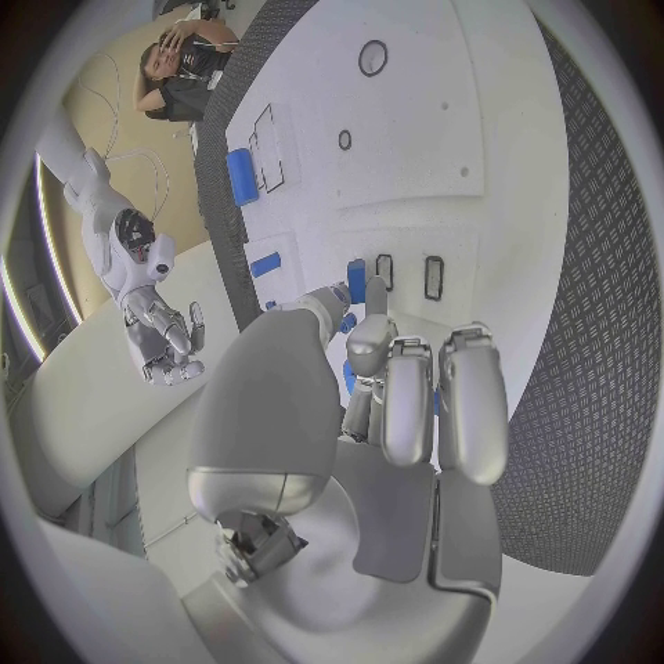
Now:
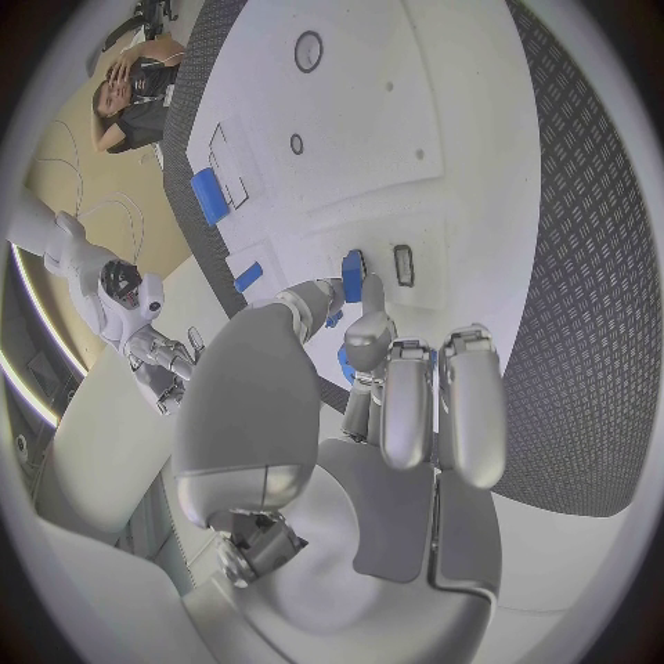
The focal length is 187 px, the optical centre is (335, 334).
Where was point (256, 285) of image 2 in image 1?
[271, 276]
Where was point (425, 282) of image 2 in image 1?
[452, 298]
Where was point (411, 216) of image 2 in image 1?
[447, 230]
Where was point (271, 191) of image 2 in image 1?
[308, 182]
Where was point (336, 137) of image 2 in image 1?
[386, 141]
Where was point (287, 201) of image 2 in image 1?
[322, 194]
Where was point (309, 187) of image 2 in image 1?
[349, 184]
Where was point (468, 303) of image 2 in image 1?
[490, 328]
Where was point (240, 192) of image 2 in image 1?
[275, 176]
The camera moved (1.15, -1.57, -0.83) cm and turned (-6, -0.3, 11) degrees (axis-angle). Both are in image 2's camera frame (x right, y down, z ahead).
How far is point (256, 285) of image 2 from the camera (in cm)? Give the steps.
In image 1: (271, 276)
Lens distortion: too large to triangulate
Estimated depth: about 25.2 cm
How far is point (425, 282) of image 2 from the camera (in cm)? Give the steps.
In image 1: (452, 298)
Lens distortion: too large to triangulate
Estimated depth: about 10.8 cm
